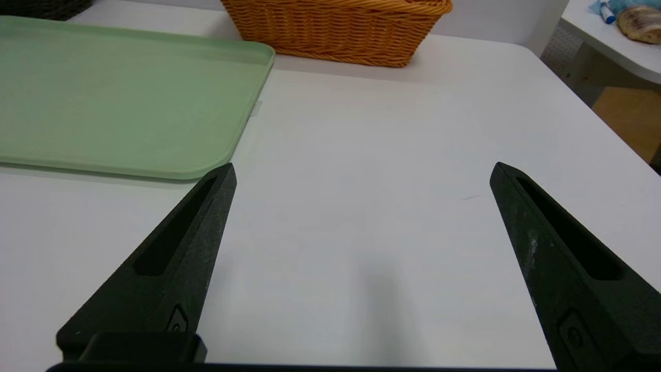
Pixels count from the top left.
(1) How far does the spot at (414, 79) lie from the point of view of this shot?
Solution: 43.1 cm.
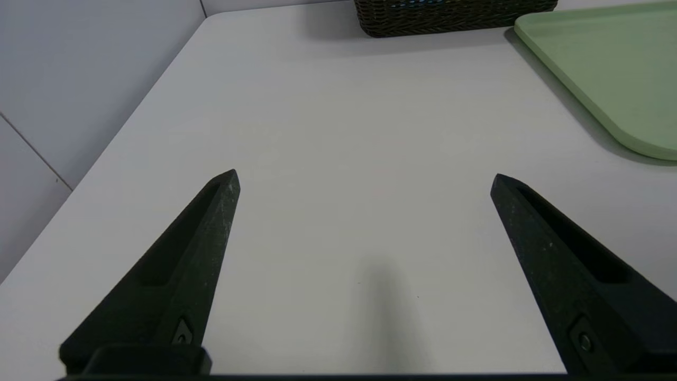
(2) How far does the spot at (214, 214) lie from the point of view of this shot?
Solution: 9.8 cm.
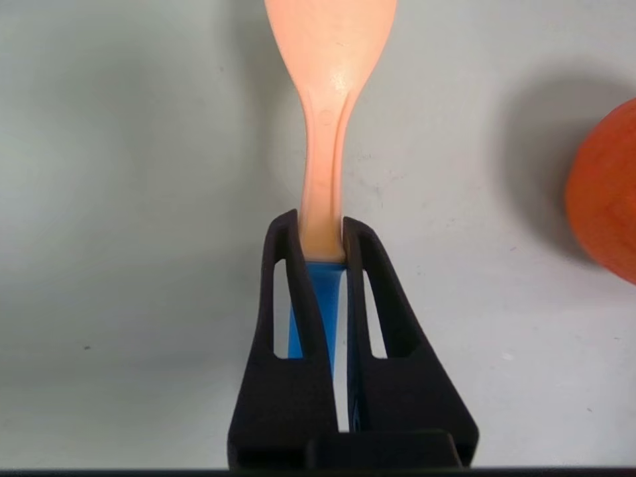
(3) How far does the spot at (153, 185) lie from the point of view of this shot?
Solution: 17.4 cm.
